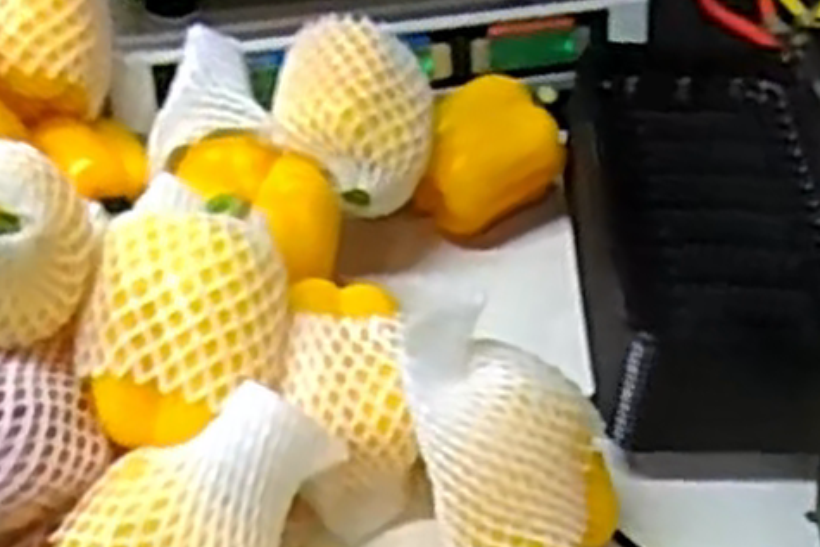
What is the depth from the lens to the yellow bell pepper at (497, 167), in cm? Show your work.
Edge pixels: (483, 75), (482, 234)
Real span across the line of sight ≈ 9.3 cm
Apparent span = √((483 - 482)² + (234 - 75)²) = 159 px
Focal length ≈ 1360 px
Depth = focal length · real span / apparent span = 1360 · 9.3 / 159 = 79.5 cm
